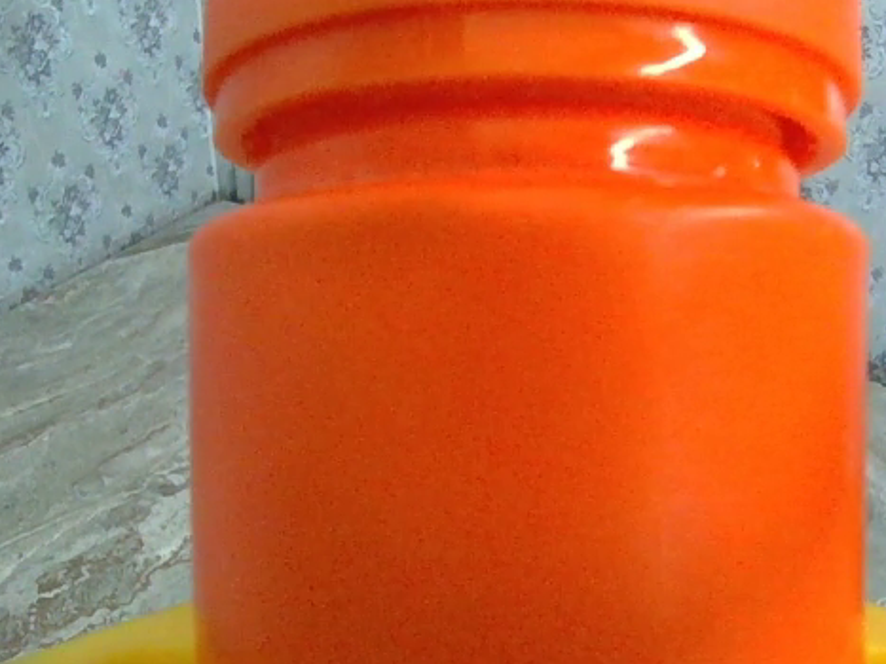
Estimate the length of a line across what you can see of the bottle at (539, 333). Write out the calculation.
Actual span ≈ 5.0 cm
Opposite edges: (192, 333), (864, 333)
Apparent span = 864 - 192 = 672 px
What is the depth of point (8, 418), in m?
0.446
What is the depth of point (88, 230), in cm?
61.8
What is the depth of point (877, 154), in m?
0.590
